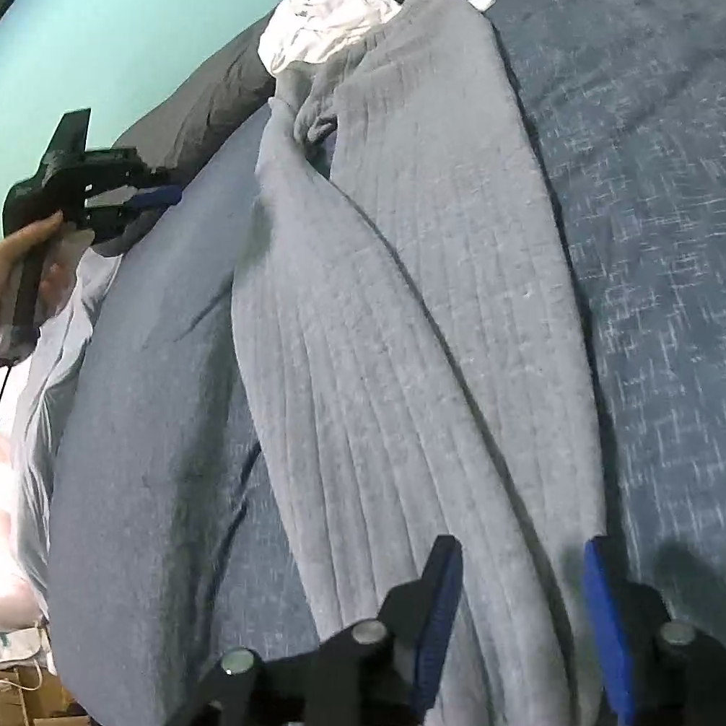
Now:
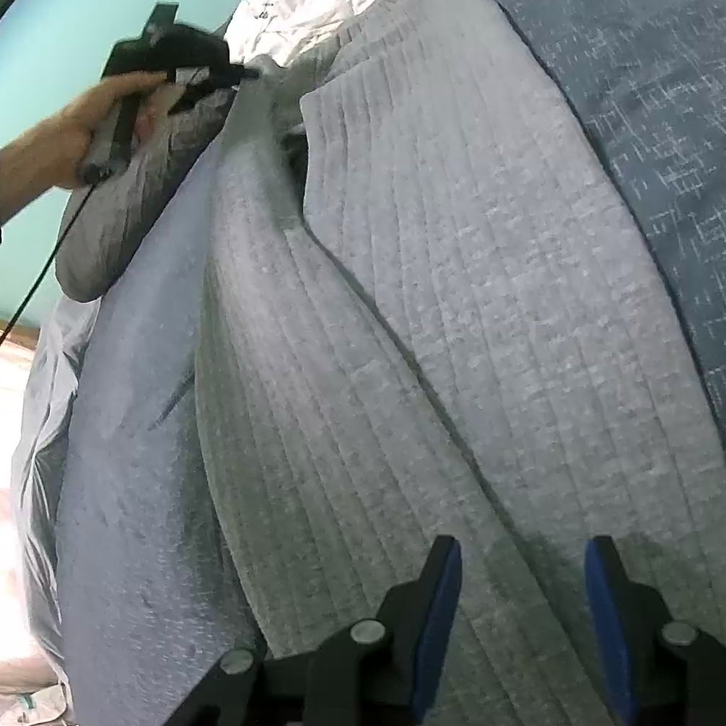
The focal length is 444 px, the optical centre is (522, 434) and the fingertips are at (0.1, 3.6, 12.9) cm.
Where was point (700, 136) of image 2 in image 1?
[597, 117]
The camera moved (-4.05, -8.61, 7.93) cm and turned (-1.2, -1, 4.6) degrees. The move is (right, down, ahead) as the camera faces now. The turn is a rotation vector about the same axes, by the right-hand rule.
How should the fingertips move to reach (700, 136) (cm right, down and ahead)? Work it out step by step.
In image 1: (597, 117)
Lens distortion: too large to triangulate
Estimated depth: about 15.3 cm
Right of the camera: about 8.0 cm
Down from the camera: about -13.4 cm
Offset = (right, down, depth) - fingertips = (8.0, -13.4, 15.3) - (0.1, 3.6, 12.9) = (7.9, -17.0, 2.4) cm
Would the fingertips close on that exact spot? no
